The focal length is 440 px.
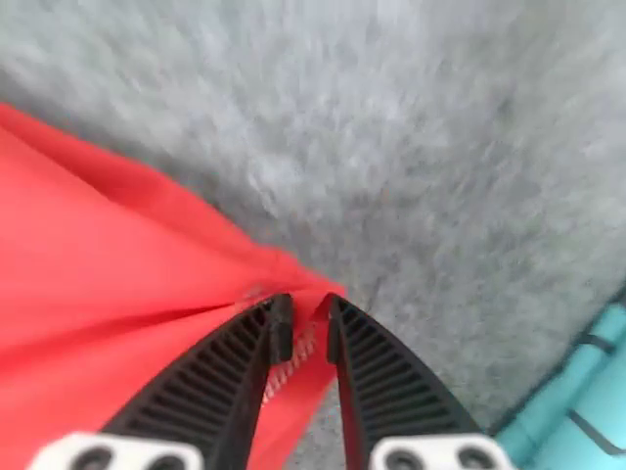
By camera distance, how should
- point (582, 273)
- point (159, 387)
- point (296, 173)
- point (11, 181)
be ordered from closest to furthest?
point (159, 387) < point (11, 181) < point (296, 173) < point (582, 273)

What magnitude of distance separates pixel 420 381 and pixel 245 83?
4.03 inches

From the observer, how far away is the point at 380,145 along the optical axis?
0.15 metres

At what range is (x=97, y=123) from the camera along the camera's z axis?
13.5 cm

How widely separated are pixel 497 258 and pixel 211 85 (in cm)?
11.6

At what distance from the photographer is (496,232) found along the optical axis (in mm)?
160

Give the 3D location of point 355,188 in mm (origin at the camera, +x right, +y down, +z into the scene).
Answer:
(11, -16, 150)

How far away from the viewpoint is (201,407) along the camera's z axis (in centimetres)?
8.6

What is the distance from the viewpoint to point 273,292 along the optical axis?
0.14 metres

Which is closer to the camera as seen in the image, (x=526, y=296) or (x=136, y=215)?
(x=136, y=215)

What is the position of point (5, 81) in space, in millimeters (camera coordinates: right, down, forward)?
(-94, -45, 129)

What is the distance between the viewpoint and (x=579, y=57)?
0.16 m

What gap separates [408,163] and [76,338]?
0.388 feet

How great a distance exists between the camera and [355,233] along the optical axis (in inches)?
5.98

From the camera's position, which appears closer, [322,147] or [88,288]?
[88,288]

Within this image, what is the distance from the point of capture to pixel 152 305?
0.13 m

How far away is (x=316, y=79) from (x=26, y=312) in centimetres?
11.1

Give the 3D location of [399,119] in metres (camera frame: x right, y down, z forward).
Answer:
(0.026, -0.039, 0.150)

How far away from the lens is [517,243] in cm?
16.2

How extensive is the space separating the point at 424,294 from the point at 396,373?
0.210ft

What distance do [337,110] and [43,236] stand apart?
3.72 inches

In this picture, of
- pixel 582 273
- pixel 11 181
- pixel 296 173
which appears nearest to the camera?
pixel 11 181

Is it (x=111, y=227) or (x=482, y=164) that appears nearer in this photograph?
(x=111, y=227)
